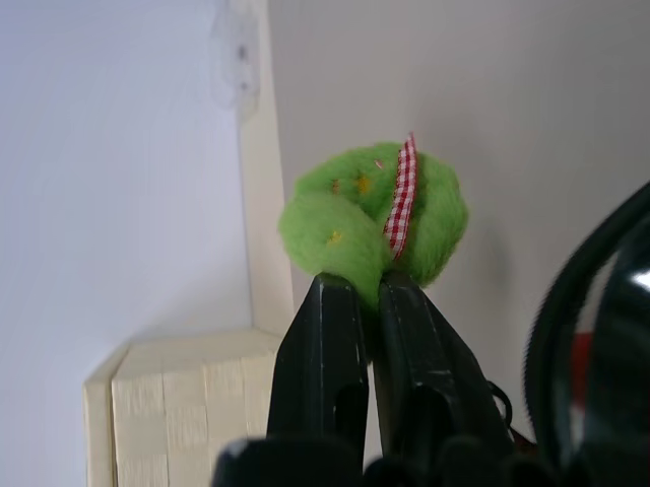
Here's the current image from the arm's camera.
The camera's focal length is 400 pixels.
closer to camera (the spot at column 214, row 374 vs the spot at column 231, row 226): The spot at column 214, row 374.
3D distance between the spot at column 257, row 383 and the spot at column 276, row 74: 12.5 in.
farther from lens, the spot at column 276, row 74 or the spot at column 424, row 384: The spot at column 276, row 74.
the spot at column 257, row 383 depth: 14.5 in.
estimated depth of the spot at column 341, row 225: 3.7 in.
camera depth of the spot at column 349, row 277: 3.3 in.
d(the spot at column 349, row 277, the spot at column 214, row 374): 12.2 in.
